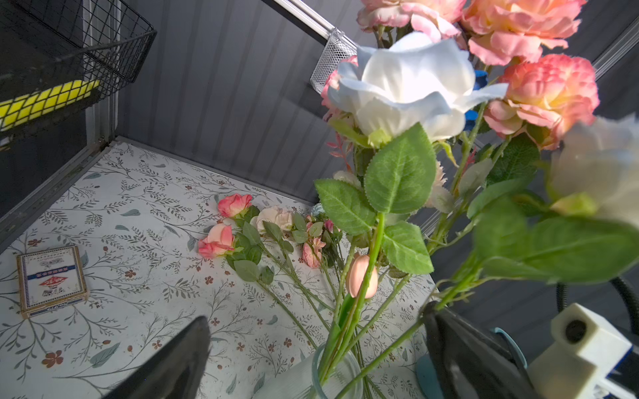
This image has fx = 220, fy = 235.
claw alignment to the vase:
16 millimetres to the left, then 218 millimetres down
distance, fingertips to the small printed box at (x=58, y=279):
450 millimetres
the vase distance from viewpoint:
273 millimetres
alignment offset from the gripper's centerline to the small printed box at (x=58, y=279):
379 millimetres to the left, then 155 millimetres down
